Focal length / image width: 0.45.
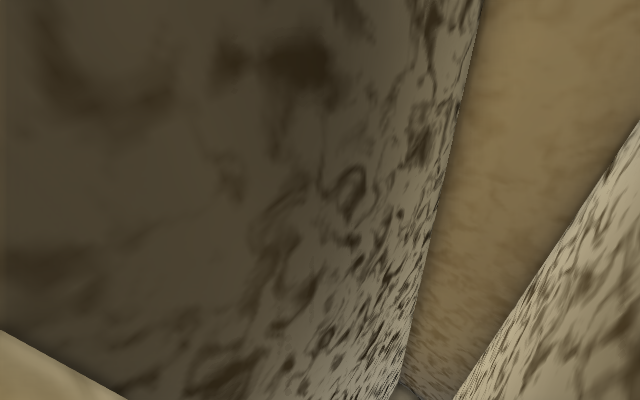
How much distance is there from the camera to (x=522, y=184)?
0.285 meters

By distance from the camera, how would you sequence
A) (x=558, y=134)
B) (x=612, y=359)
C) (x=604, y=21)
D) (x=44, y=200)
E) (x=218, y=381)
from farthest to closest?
(x=558, y=134)
(x=604, y=21)
(x=218, y=381)
(x=612, y=359)
(x=44, y=200)

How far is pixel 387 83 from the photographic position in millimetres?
162

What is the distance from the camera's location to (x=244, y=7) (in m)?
0.084

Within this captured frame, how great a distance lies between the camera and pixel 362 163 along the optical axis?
17.4 centimetres

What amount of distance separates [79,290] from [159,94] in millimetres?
56

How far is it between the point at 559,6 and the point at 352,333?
1.002ft

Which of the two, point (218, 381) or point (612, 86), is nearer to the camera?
point (218, 381)

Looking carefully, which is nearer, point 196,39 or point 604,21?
point 196,39

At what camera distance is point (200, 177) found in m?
0.094

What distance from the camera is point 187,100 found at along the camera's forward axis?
0.082 m

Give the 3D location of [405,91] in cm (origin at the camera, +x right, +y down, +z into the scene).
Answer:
(5.2, -6.6, 18.2)

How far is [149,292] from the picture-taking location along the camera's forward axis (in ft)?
0.314

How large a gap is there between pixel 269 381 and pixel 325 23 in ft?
0.655

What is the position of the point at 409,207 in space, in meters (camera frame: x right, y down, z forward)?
(0.084, 0.007, 0.279)

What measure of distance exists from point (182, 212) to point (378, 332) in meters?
0.351

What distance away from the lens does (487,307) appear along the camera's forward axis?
16.26 inches

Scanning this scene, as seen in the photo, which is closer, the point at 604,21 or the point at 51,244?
the point at 51,244

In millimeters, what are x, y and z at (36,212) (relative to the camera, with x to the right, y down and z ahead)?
(-63, 3, 66)

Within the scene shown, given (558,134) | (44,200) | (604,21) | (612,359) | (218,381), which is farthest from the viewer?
(558,134)

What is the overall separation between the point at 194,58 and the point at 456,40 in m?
0.203

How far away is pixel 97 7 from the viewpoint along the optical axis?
6.1cm
